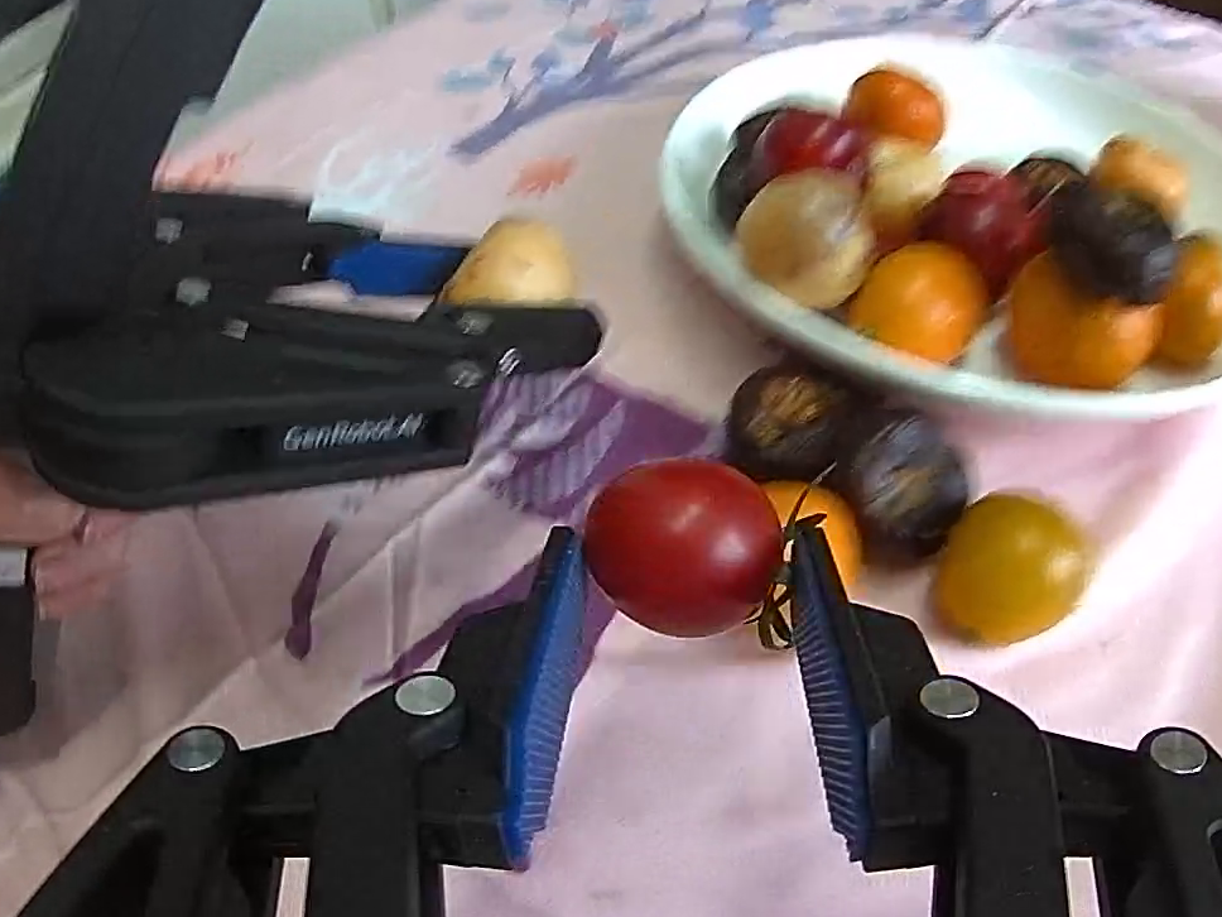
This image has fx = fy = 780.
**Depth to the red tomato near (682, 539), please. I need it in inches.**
4.7 inches

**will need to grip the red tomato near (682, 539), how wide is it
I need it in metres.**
0.032 metres

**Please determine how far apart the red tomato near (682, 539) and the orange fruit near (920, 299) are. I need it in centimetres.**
12.3 centimetres

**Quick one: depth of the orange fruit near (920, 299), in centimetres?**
21.3 centimetres

